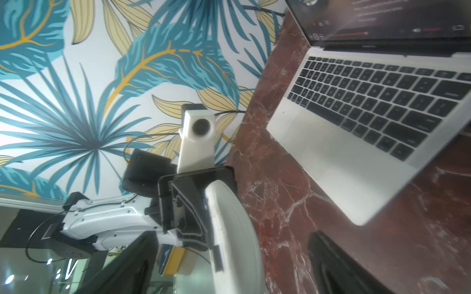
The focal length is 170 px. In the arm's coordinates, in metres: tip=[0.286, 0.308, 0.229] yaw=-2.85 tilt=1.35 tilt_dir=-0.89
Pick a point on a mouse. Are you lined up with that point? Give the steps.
Mouse: pixel (232, 229)
Going straight down, the gripper lands at: (401, 262)
Gap right in the picture: about -0.018 m
Gap up in the picture: about 0.010 m
Picture right, in the arm's axes = (cos(yaw), sin(yaw)) = (cos(-2.85), sin(-2.85)) = (-0.958, -0.287)
Picture up, in the arm's axes = (-sin(yaw), cos(yaw)) = (0.287, -0.958)
Move = gap right * picture right + gap up * picture up = -0.018 * (-0.958, -0.287) + 0.010 * (0.287, -0.958) = (0.020, -0.004) m
Goal = tip + move = (0.286, 0.308) + (0.020, -0.004) = (0.306, 0.304) m
Distance to move = sqrt(0.020^2 + (-0.004)^2) = 0.02040 m
Lined up (within 0.02 m)? 0.02040 >= 0.02, so no
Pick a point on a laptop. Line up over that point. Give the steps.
Laptop: pixel (369, 114)
Going straight down, the gripper lands at: (401, 262)
Gap right in the picture: about 0.053 m (measured parallel to the ground, though from here the point appears left of the landing spot)
Gap up in the picture: about 0.167 m
Picture right, in the arm's axes = (cos(yaw), sin(yaw)) = (cos(-2.85), sin(-2.85)) = (-0.958, -0.287)
Picture up, in the arm's axes = (-sin(yaw), cos(yaw)) = (0.287, -0.958)
Move = gap right * picture right + gap up * picture up = 0.053 * (-0.958, -0.287) + 0.167 * (0.287, -0.958) = (-0.003, -0.175) m
Goal = tip + move = (0.286, 0.308) + (-0.003, -0.175) = (0.283, 0.133) m
Distance to move = sqrt((-0.003)^2 + (-0.175)^2) = 0.175 m
Lined up before moving (within 0.02 m)? 0.175 >= 0.02, so no
